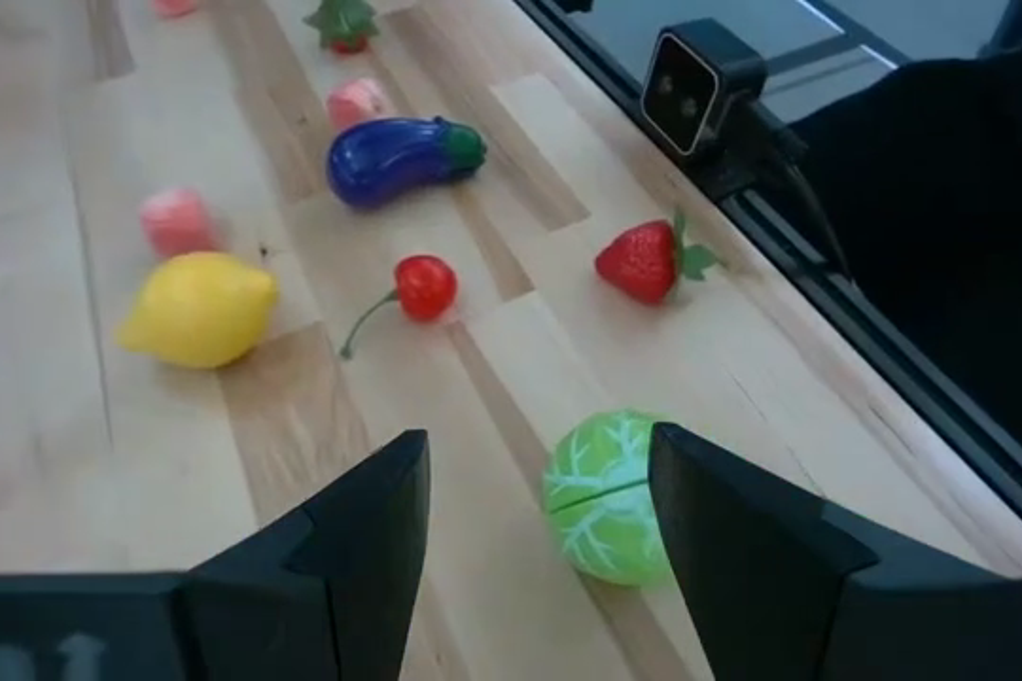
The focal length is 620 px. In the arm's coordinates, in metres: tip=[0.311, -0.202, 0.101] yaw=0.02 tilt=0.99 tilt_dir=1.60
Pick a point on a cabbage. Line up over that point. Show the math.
Cabbage: pixel (608, 521)
Spot straight below the gripper: (516, 609)
Error right in the image ~ 0.025 m
Error up in the image ~ 0.013 m
Image right, in the arm's axes = (cos(yaw), sin(yaw)) = (cos(0.02), sin(0.02)) = (1.000, 0.020)
Image up, in the arm's axes = (-sin(yaw), cos(yaw)) = (-0.020, 1.000)
Move = error right * image right + error up * image up = 0.025 * (1.000, 0.020) + 0.013 * (-0.020, 1.000) = (0.025, 0.013) m
New position = tip + move = (0.311, -0.202) + (0.025, 0.013) = (0.336, -0.189) m
Distance to move = sqrt(0.025**2 + 0.013**2) = 0.028 m
Lined up before moving (within 0.02 m)? 0.028 >= 0.02, so no
